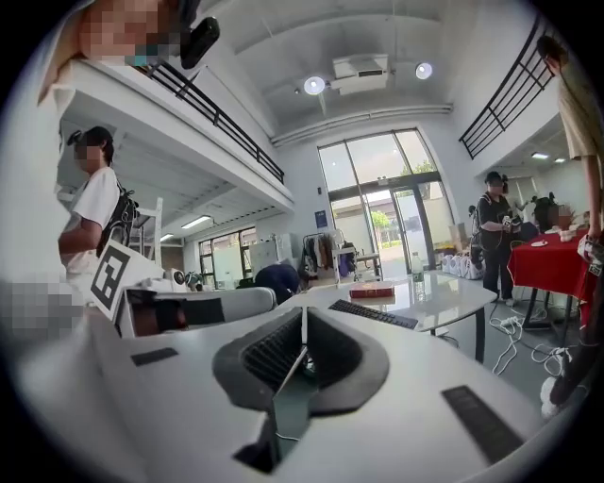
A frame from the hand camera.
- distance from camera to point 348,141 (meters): 3.93
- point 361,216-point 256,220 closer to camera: point 361,216
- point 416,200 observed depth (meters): 3.20
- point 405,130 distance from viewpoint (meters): 3.35
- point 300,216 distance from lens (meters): 3.86
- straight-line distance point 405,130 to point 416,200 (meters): 2.42
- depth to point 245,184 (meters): 2.17
